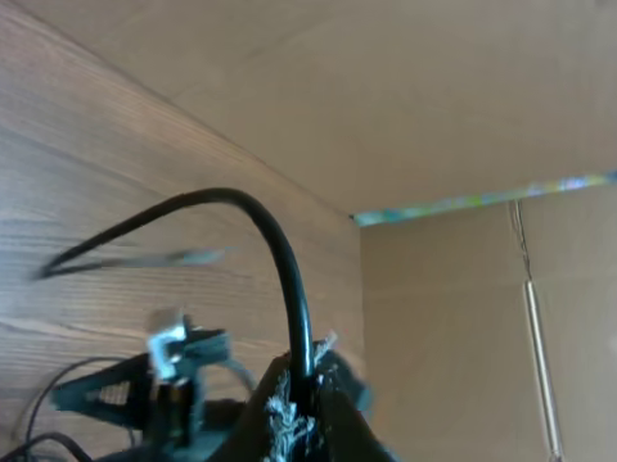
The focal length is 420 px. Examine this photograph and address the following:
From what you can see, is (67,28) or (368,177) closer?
(67,28)

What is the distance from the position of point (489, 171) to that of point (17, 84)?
2.965 ft

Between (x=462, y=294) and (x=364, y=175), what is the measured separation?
1.367 feet

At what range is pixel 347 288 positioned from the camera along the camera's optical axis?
3.801 ft

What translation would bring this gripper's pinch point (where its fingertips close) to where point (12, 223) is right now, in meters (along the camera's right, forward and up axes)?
(-0.333, 0.372, 0.042)

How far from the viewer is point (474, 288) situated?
108.0cm

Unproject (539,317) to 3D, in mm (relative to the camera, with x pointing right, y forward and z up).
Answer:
(551, 989, -207)

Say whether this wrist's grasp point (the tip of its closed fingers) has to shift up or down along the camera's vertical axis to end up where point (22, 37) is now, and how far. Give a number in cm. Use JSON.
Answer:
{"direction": "up", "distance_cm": 27.3}

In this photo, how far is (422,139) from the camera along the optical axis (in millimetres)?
832

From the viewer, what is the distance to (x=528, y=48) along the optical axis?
1.953 feet

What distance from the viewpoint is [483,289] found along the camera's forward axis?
1.069 meters

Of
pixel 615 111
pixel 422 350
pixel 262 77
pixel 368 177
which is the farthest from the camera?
pixel 422 350

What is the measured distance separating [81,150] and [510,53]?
61.8 cm

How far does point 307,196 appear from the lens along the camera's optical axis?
1055 mm

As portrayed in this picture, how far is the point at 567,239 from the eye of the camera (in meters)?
1.001

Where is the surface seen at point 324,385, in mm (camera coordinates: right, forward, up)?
(3, 77, -29)

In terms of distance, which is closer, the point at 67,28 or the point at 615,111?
the point at 67,28

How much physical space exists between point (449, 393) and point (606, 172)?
647 mm

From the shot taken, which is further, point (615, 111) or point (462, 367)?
point (462, 367)

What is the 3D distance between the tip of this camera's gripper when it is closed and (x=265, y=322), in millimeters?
750

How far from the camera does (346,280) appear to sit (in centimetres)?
115.9

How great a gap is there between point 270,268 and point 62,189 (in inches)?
17.18

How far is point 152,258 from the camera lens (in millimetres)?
621

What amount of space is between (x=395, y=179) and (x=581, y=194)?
458 millimetres

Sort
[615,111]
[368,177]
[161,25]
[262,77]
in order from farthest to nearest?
1. [368,177]
2. [615,111]
3. [262,77]
4. [161,25]

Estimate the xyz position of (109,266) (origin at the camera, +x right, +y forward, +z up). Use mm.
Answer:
(-268, 561, -48)

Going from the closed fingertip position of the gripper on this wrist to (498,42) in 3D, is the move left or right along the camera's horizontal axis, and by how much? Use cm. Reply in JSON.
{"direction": "right", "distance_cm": 26.9}
